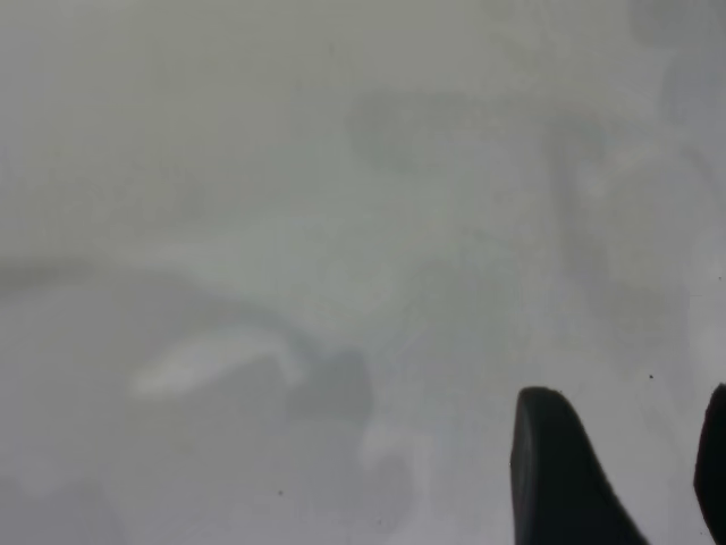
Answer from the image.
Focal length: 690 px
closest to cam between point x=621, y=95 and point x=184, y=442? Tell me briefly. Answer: Point x=184, y=442 is the nearer one.
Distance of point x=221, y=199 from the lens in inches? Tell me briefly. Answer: About 8.4 inches.
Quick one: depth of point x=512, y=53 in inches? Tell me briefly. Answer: 10.5 inches.
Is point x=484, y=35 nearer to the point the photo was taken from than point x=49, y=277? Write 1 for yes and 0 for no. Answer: 0
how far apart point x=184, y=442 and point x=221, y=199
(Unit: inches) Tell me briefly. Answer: About 2.9 inches apart.
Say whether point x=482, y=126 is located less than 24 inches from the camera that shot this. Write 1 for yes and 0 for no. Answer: 1
